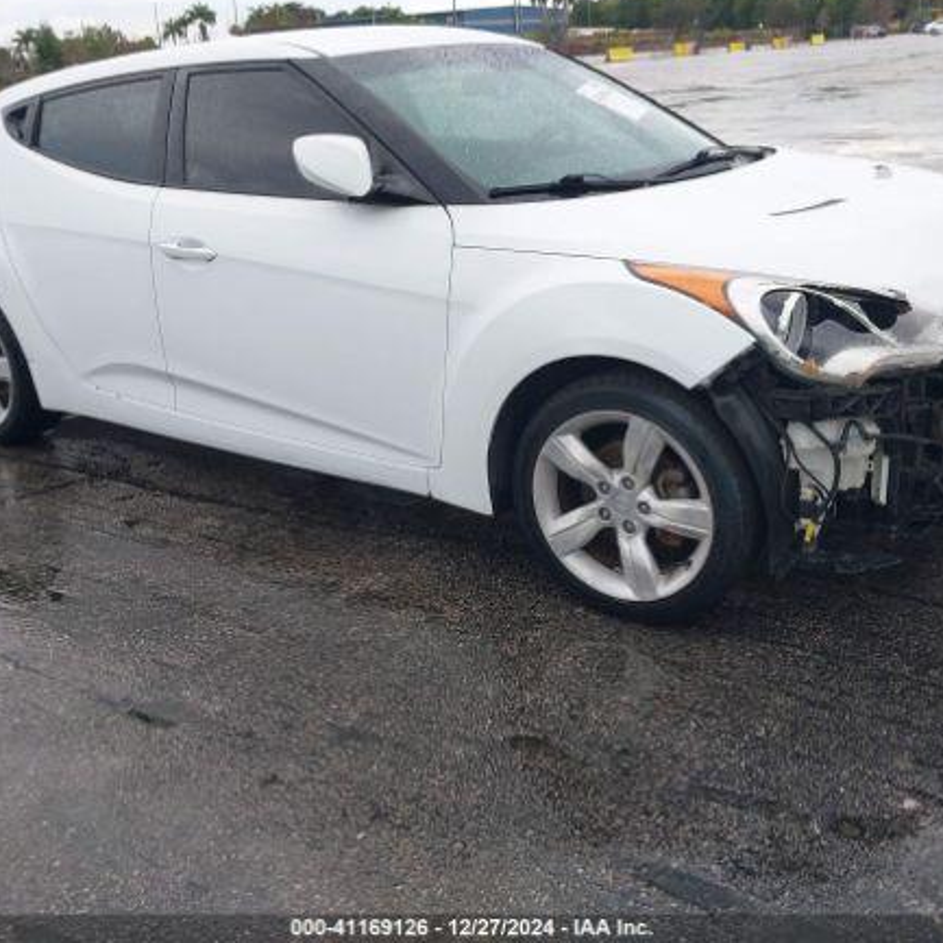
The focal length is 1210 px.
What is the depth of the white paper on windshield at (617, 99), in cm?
450.0
